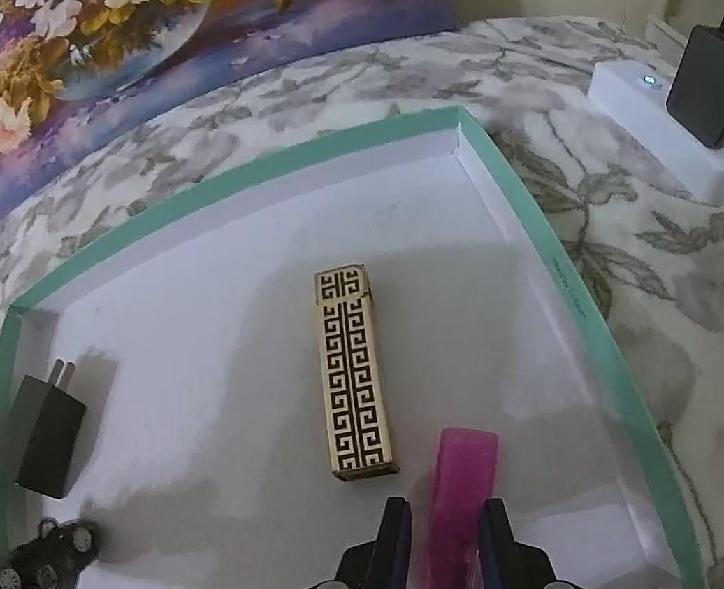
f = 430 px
> Quick check: how far is the spot at pixel 722,481 from the spot at pixel 521,33, in mm? Leave out the unit.
377
> Determine the distance from the spot at pixel 263,150 to the spot at pixel 641,215. Report lengths in mm. Leave out the unit.
223
> Estimate the camera's range to the spot at pixel 557,549. Report lengths in mm. Leave out the unit.
111
> Judging from the image, how far is the spot at pixel 381,408 from the spot at pixel 557,549, in mm? Leave out the unit.
76
> Depth order question: does the spot at pixel 641,215 come after the spot at pixel 381,408 going away from the camera?
Yes.
> Out of the spot at pixel 521,33 and the spot at pixel 722,481, which one is the farther away?
spot at pixel 521,33
